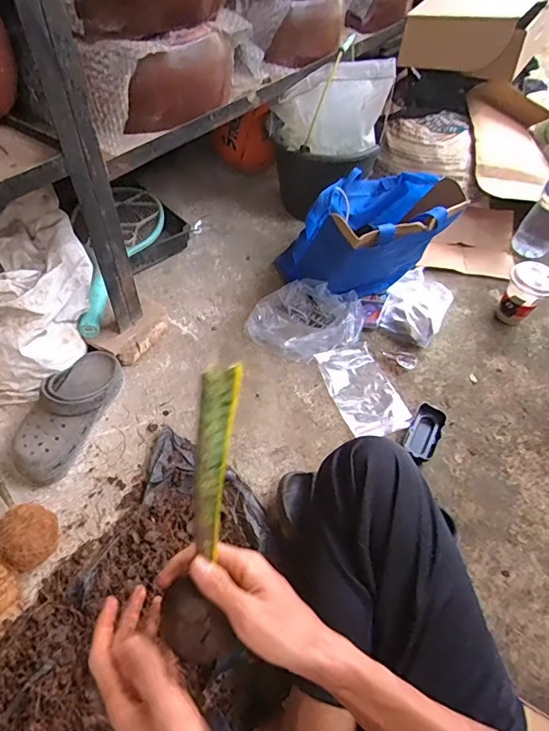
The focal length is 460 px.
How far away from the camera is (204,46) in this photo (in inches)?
29.60

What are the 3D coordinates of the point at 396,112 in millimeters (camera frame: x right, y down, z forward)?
(306, -635, 1160)

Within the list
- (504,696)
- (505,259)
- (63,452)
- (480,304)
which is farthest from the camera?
(505,259)

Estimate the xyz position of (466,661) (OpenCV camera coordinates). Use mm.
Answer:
(202, 310, 485)

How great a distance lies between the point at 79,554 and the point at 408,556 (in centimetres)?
46.0

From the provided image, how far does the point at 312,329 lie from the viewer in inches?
36.92

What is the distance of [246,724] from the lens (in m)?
0.517

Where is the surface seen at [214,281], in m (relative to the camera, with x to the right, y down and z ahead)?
(-0.136, -0.188, 1.042)

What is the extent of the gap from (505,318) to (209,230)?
0.714 metres

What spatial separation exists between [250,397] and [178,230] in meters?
0.481

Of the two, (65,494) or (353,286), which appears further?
(353,286)

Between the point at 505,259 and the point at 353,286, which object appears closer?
the point at 353,286

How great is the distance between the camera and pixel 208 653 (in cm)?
33.9

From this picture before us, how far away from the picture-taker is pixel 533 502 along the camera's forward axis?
2.480 feet

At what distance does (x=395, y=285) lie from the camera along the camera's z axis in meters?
1.062

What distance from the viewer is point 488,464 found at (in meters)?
0.792

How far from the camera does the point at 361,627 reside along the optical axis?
507mm

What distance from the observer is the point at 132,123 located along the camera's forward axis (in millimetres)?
683

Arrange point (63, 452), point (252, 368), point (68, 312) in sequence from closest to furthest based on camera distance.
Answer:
point (63, 452) < point (68, 312) < point (252, 368)

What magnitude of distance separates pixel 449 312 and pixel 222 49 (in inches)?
26.35

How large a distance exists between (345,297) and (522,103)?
0.811m

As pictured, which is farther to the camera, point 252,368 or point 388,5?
point 388,5

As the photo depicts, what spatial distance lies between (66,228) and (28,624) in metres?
0.603
